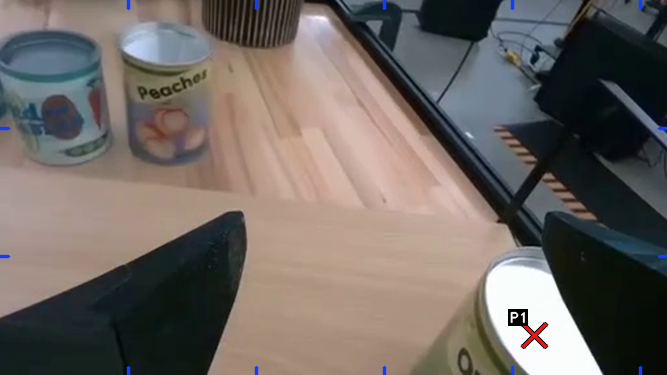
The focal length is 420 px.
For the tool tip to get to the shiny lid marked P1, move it 0.049 m right, 0.052 m down and 0.017 m forward.
